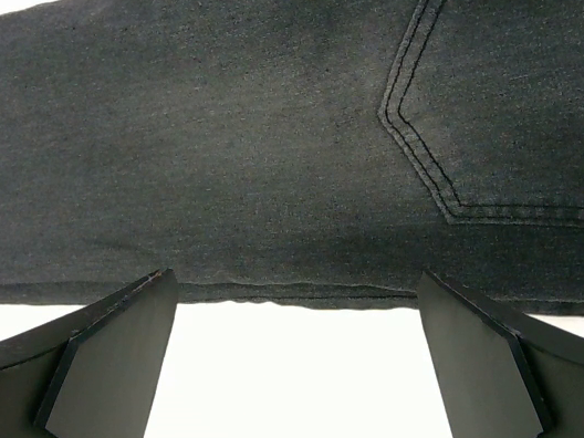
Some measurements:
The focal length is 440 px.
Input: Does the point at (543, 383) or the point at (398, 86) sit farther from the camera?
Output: point at (398, 86)
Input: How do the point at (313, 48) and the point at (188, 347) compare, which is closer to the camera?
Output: point at (313, 48)
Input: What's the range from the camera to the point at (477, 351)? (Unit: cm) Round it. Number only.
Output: 10
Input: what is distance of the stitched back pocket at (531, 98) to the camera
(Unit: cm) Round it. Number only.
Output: 18
